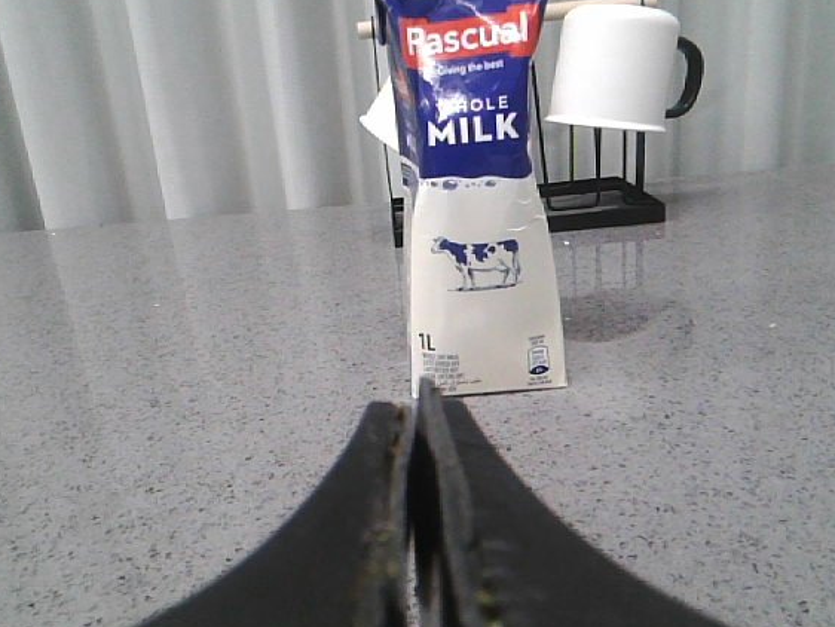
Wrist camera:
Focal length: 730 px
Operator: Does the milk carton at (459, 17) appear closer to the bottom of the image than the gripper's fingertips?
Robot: No.
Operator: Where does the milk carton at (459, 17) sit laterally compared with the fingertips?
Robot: Right by 22 mm.
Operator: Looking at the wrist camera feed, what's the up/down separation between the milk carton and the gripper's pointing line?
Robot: Up by 69 mm.
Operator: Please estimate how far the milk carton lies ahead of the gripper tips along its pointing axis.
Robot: 212 mm.
